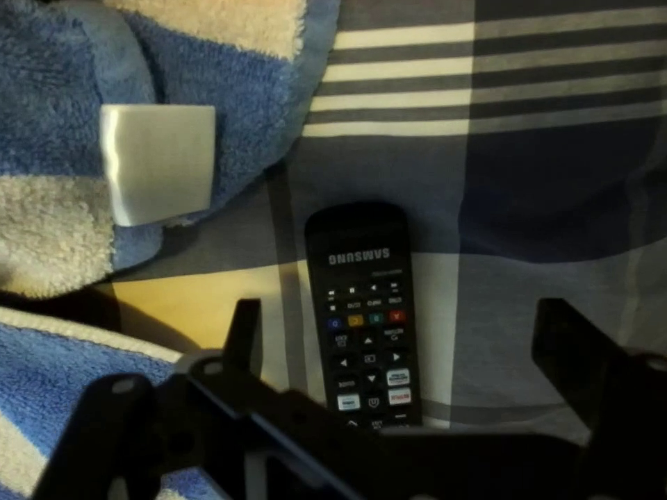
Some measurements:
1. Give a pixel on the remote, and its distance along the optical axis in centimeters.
368,306, 21.5 cm
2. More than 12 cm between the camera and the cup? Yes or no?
I can't find the cup in this picture.
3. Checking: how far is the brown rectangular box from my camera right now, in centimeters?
This image doesn't seem to have a brown rectangular box in it.
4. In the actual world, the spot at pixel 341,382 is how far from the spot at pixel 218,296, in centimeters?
6.7 cm
